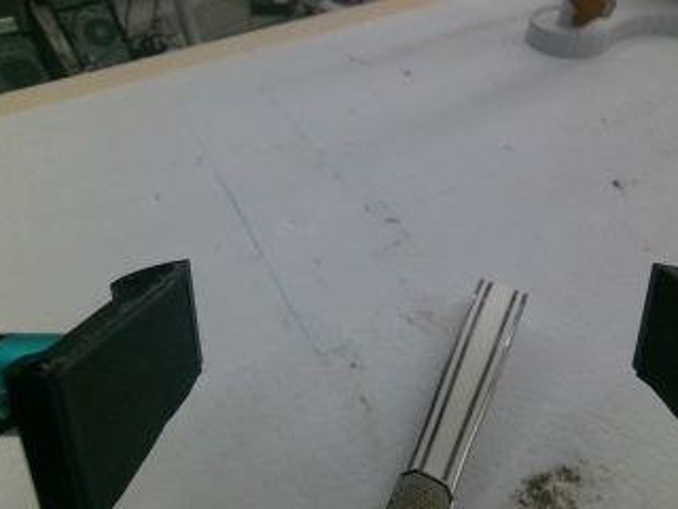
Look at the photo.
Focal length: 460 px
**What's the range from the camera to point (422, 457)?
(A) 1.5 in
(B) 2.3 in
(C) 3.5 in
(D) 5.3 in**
(D) 5.3 in

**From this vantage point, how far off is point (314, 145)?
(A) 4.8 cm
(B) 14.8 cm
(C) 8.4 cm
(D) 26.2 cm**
(D) 26.2 cm

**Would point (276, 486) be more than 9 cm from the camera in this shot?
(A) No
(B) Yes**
(B) Yes

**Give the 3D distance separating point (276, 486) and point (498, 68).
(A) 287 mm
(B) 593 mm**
(A) 287 mm

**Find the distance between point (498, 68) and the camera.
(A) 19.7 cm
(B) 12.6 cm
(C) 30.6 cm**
(C) 30.6 cm

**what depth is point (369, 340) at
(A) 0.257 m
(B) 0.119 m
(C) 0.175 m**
(C) 0.175 m

